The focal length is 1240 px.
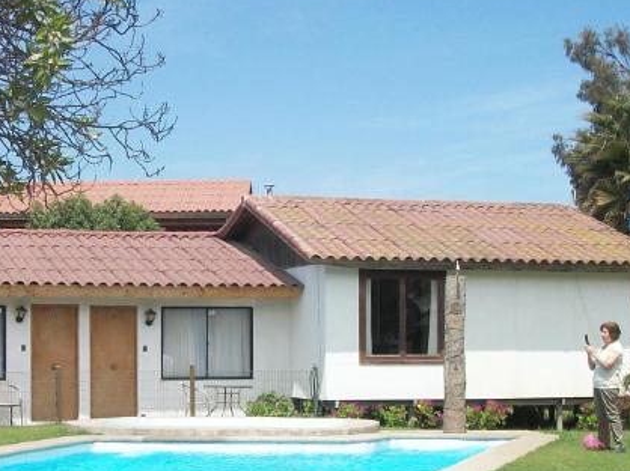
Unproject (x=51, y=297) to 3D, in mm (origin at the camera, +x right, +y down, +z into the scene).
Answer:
(-5087, 1182, 23686)

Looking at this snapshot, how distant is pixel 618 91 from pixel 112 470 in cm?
4003

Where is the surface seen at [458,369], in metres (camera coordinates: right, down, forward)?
(2.34, 2.22, 20.78)

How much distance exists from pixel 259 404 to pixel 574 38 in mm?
34991

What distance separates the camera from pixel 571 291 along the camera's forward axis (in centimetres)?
2565

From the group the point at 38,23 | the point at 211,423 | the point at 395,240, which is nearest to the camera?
the point at 38,23

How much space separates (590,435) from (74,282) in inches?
398

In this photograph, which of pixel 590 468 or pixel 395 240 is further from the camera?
pixel 395 240

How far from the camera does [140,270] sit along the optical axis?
81.7 feet

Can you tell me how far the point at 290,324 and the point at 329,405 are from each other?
2.64 metres

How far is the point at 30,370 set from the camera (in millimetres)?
23811

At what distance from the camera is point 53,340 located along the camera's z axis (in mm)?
24104

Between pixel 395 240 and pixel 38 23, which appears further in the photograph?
pixel 395 240

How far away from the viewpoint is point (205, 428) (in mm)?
20162

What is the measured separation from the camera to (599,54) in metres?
54.9

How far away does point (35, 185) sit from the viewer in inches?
267

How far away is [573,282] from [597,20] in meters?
31.5

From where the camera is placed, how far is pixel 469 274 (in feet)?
81.4

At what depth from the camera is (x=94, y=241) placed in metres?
26.3

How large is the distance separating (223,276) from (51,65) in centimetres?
1939

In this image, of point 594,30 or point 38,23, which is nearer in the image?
point 38,23

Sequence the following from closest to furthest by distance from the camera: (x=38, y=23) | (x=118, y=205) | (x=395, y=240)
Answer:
1. (x=38, y=23)
2. (x=395, y=240)
3. (x=118, y=205)

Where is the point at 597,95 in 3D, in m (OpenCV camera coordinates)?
(11.38, -5.61, 53.36)
